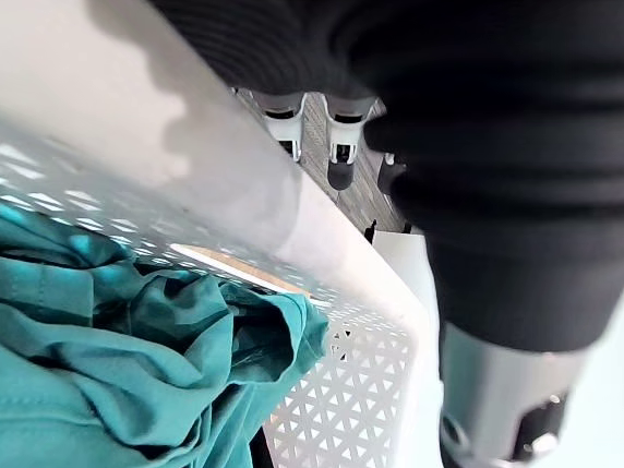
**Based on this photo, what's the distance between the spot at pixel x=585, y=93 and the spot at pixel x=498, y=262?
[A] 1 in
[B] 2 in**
[A]

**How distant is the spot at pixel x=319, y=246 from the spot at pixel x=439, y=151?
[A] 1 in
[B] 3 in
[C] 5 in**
[B]

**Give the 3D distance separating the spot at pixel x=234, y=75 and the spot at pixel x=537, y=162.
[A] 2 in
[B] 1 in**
[A]

